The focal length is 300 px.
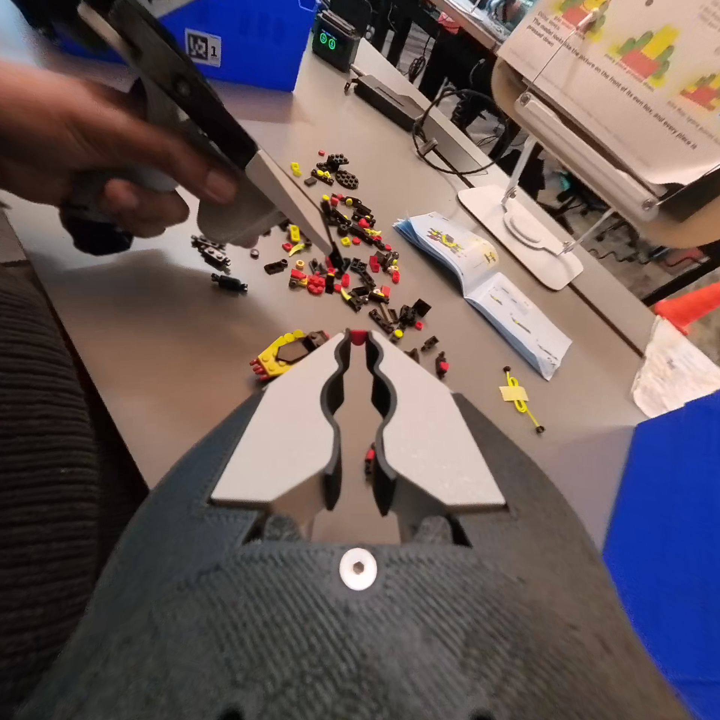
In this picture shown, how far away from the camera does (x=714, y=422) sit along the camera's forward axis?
0.882 ft

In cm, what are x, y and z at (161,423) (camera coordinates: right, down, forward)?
(-12.1, 3.9, 18.4)

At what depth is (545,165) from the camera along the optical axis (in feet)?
6.200

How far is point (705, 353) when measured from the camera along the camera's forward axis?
2365 mm

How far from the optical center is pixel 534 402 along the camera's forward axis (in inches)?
12.52

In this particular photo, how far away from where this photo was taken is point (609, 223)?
2.906 m

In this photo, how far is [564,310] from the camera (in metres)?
0.440

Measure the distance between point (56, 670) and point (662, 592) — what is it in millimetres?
297

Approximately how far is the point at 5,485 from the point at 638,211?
0.544 m

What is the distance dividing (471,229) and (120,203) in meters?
0.434

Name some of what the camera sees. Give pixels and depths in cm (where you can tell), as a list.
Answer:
- small red brick [358, 336]
- half-built yellow-and-black model [284, 352]: 21.4 cm

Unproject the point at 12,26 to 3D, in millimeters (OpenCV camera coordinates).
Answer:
(-350, -336, 304)

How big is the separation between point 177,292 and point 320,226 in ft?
0.416

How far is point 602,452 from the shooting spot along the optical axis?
1.041 ft

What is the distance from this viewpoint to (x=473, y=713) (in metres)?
0.037

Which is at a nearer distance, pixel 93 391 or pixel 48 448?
pixel 48 448

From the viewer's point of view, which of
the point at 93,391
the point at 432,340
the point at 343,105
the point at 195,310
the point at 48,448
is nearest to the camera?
the point at 48,448

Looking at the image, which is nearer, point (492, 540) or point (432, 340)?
point (492, 540)
